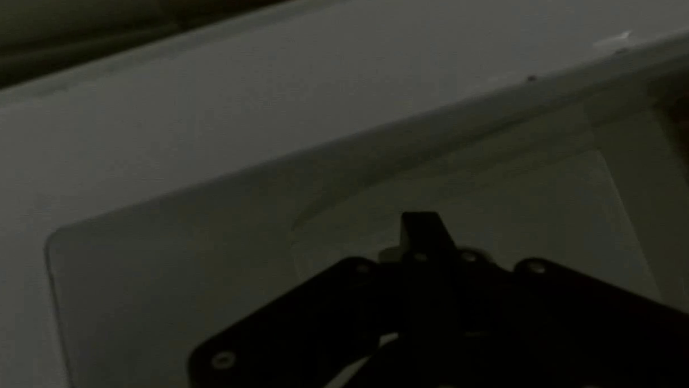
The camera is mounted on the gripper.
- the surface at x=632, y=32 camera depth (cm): 10
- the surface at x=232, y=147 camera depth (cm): 10
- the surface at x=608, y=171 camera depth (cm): 42
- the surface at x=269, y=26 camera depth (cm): 10
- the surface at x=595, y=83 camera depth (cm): 13
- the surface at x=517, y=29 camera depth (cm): 10
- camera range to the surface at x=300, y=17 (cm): 10
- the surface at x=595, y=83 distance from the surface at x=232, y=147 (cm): 11
